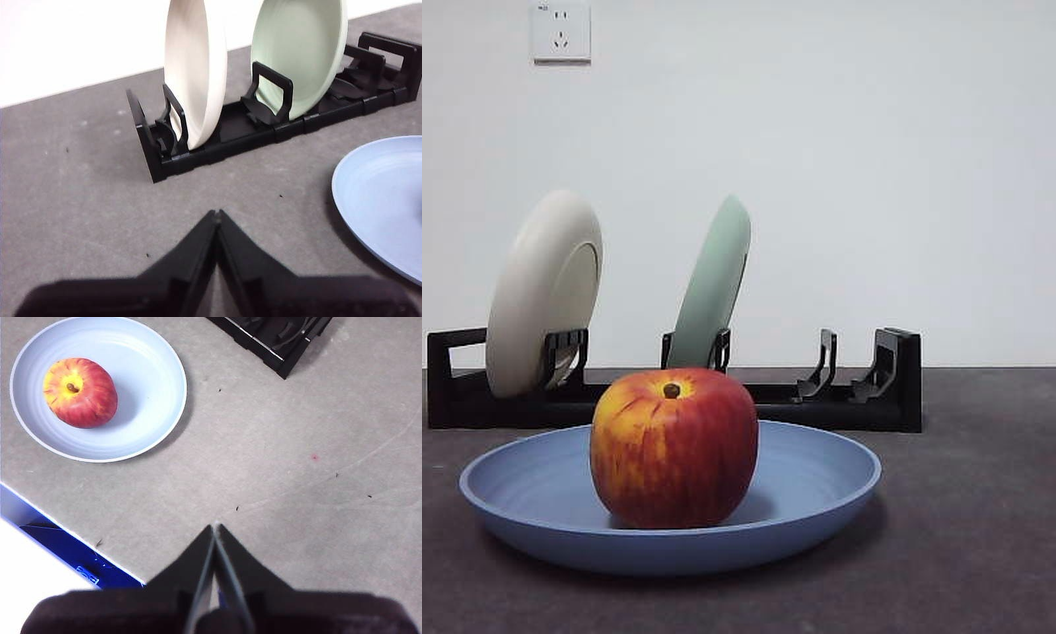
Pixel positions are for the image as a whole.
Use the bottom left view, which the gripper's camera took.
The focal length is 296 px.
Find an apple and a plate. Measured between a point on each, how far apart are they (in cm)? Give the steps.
Apple: at (80, 392), depth ≈ 30.0 cm
Plate: at (142, 376), depth ≈ 39.3 cm
Gap in the image plane ≈ 6.1 cm
Depth gap = 39.3 - 30.0 = 9.3 cm
Distance = √(gap in the image plane² + depth gap²) = √(6.1² + 9.3²) = 11.1 cm
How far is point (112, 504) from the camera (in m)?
0.340
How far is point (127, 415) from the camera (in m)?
0.374
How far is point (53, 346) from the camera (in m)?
0.365
